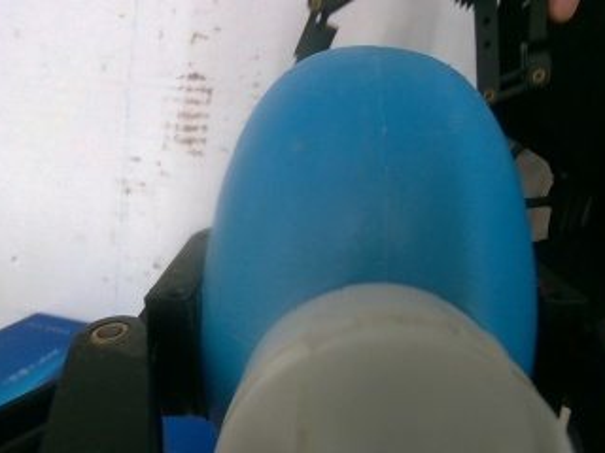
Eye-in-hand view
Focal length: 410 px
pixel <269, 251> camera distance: 6.9 centimetres
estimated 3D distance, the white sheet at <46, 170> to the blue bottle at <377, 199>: 44.3 centimetres
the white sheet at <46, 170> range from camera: 41.4 centimetres
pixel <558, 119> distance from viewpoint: 49.8 centimetres
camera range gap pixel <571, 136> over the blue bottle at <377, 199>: 43.3 centimetres
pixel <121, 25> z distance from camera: 38.2 centimetres
